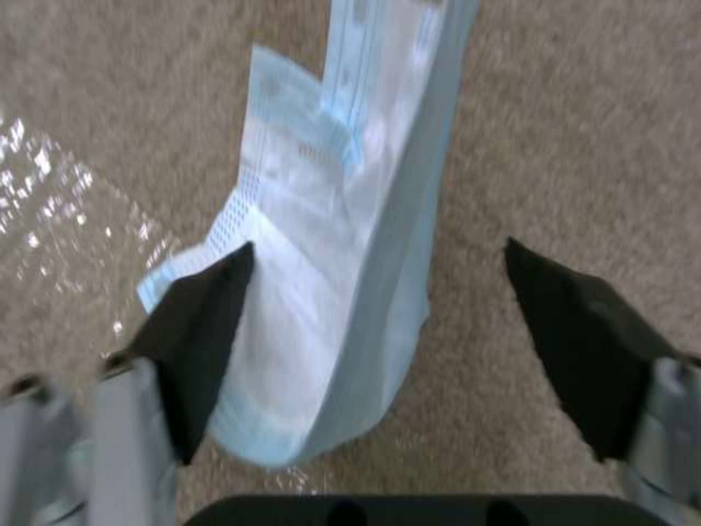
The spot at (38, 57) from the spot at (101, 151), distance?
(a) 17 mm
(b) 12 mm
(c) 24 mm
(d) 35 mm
d
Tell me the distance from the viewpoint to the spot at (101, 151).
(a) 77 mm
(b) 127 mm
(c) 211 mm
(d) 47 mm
b
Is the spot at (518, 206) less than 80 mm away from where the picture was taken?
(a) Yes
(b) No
b
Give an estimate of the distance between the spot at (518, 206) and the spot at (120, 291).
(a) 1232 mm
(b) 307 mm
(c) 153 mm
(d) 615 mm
c
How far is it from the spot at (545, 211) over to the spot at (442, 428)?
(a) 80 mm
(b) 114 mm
a
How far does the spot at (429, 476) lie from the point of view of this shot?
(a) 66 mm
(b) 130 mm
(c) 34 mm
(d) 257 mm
b
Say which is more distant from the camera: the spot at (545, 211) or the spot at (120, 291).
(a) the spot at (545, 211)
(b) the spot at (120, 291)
a
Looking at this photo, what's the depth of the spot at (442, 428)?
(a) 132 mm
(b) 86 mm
a
